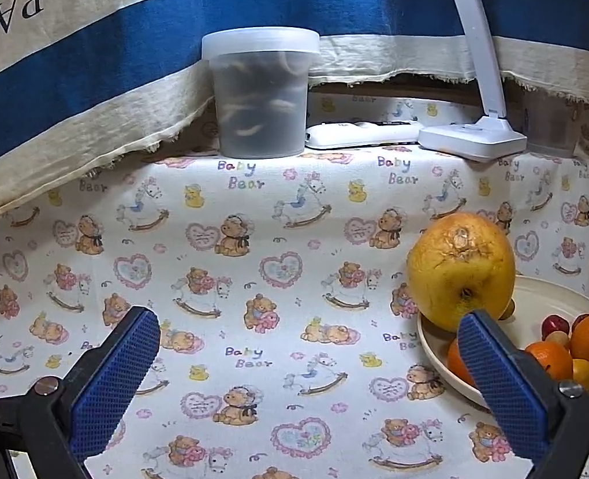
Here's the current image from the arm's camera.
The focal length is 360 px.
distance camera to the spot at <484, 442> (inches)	7
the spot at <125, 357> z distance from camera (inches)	3
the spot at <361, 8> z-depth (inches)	11
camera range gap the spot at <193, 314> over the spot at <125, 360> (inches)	8
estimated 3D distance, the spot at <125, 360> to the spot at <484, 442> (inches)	8
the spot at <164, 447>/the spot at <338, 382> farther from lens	spot at <338, 382>
